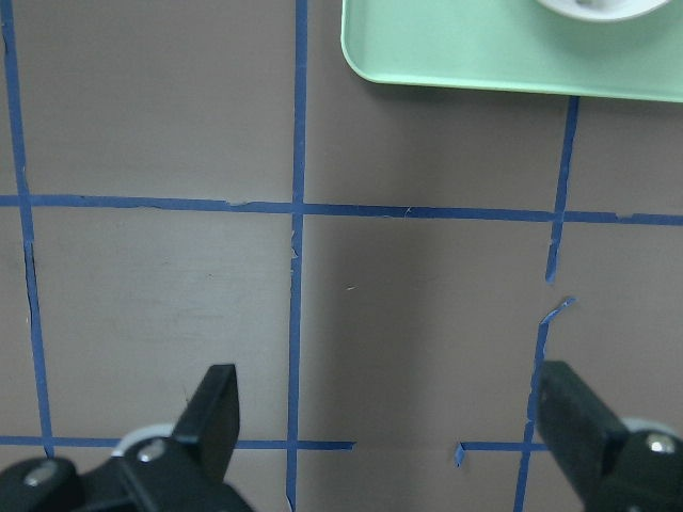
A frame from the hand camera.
would 70 cm of forward travel leave the gripper short of the tray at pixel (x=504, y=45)
no
How far apart sideways are the gripper tips and the tray, and in what direction, in cm?
right: 11.2 cm
In the end effector's frame, where vertically is the tray compared with the gripper's line of pointing, in cm?
up: 15.8 cm
